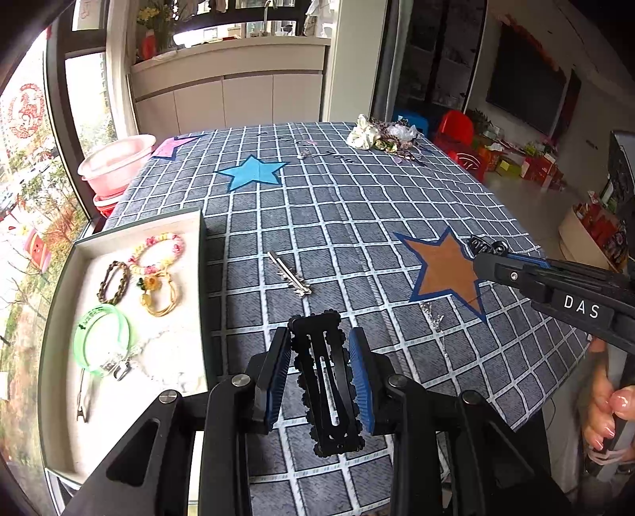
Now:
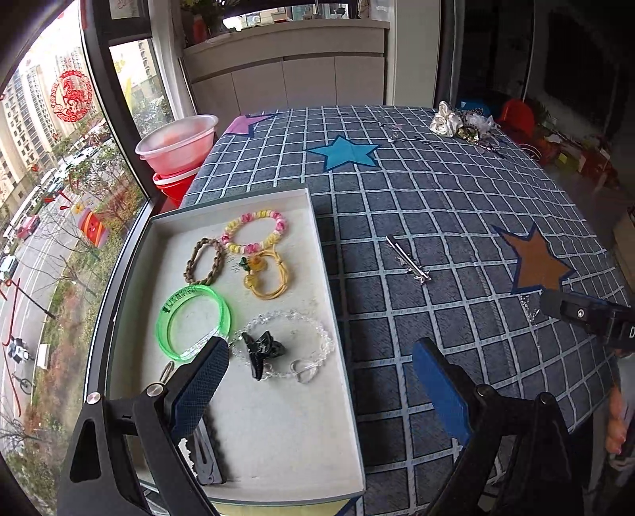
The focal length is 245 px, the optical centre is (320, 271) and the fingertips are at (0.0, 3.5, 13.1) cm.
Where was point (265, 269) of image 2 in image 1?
[159, 288]
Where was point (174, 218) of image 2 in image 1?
[93, 242]
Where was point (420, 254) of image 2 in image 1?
[305, 268]
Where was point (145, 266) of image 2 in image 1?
[70, 288]
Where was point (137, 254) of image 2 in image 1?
[62, 276]
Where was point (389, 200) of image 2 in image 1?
[282, 216]
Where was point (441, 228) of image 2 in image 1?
[332, 240]
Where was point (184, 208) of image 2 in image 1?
[102, 232]
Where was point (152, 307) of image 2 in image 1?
[73, 326]
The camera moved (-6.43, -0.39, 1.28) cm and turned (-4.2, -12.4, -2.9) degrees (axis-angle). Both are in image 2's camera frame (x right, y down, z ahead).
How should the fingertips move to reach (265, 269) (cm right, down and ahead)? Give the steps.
Match in image 1: (159, 288)
Lens distortion: too large to triangulate
Depth ~ 23.6 cm
Right of the camera = (x - centre x) * depth / focal length = (265 - 320) * 23.6 / 245 = -5.3 cm
Down from the camera = (y - centre y) * depth / focal length = (269 - 271) * 23.6 / 245 = -0.2 cm
From the fingertips = (right, down, depth) - fingertips = (-5.3, -0.2, 23.6) - (0.0, 3.5, 13.1) = (-5.3, -3.7, 10.5) cm
If I closed now, would that point be between the fingertips? no
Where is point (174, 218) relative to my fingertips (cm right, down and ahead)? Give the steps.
Match in image 1: (93, 242)
Lens distortion: too large to triangulate
Depth ~ 26.4 cm
Right of the camera ~ -18.4 cm
Down from the camera ~ -6.6 cm
From the fingertips = (right, down, depth) - fingertips = (-18.4, -6.6, 26.4) - (0.0, 3.5, 13.1) = (-18.4, -10.1, 13.3) cm
If I closed now, would that point be between the fingertips? no
